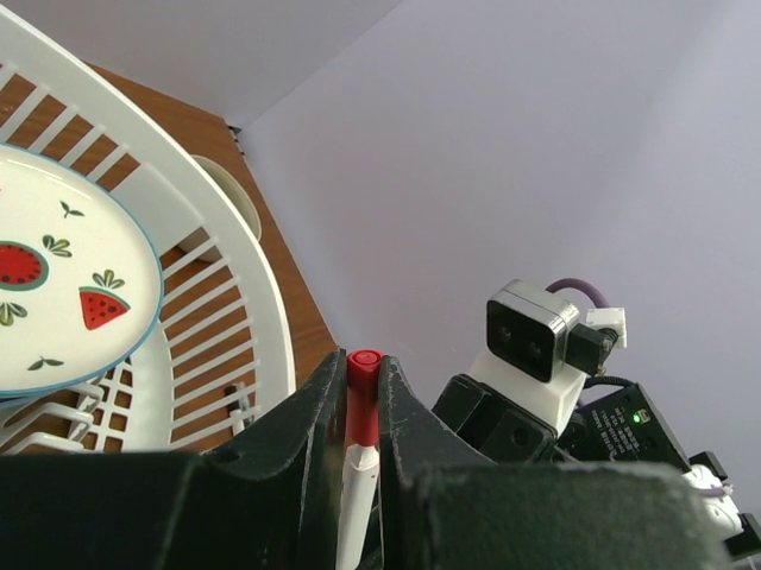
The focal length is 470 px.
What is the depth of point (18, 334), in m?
0.29
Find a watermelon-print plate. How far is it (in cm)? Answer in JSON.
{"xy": [80, 270], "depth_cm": 34.7}
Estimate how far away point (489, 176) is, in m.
0.77
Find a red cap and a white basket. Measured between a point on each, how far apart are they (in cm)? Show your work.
Red cap: pixel (363, 362), depth ≈ 13.8 cm
White basket: pixel (220, 335), depth ≈ 43.6 cm
Gap across the image ≈ 15.2 cm
Depth gap = 43.6 − 13.8 = 29.8 cm
Straight-line distance = √(gap across the image² + depth gap²) = √(15.2² + 29.8²) = 33.5 cm
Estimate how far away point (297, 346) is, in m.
0.72
